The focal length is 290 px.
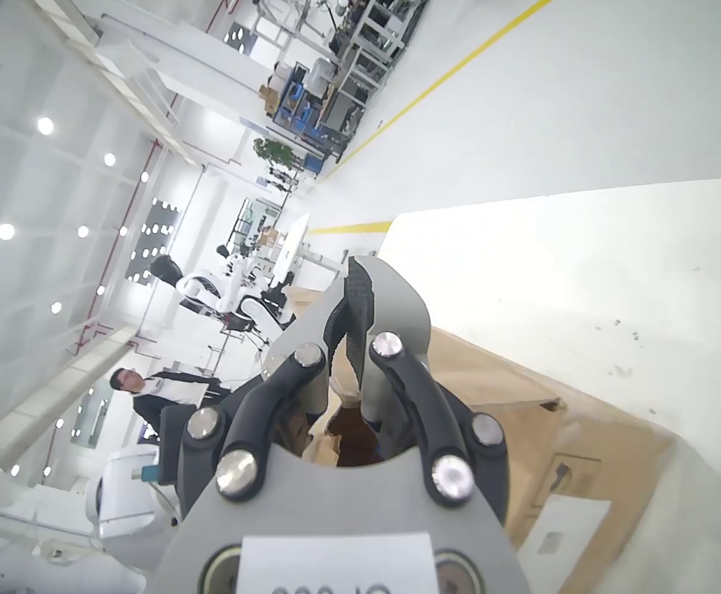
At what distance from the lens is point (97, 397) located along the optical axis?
5.94 m

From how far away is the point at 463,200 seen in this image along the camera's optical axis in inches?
62.17

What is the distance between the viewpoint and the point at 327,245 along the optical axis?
399.3 centimetres

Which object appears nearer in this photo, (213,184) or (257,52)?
(257,52)

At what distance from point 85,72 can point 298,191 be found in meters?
4.38

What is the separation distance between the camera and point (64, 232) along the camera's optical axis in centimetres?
474.6

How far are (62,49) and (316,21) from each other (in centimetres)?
408.4

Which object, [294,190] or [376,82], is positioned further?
[294,190]

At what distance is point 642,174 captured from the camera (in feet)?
2.69

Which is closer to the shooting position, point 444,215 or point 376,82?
point 444,215

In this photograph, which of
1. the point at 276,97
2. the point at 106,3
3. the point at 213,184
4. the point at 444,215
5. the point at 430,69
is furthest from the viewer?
the point at 213,184

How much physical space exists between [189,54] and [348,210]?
4558 millimetres

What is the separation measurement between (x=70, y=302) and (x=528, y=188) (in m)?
8.08

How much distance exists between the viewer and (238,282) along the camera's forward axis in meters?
2.27

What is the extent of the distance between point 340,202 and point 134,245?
5663 millimetres

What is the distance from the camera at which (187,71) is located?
4709 mm

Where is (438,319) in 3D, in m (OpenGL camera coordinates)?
(0.131, -0.039, -0.507)

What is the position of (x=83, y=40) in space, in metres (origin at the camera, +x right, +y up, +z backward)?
(-3.932, 3.642, -3.301)

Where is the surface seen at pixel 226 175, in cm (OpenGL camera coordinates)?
(-352.9, 314.4, -712.3)

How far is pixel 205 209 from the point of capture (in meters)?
6.93

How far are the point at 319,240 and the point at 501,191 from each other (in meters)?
3.41

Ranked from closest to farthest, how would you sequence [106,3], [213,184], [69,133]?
[106,3] < [69,133] < [213,184]

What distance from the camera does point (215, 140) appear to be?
6.79m
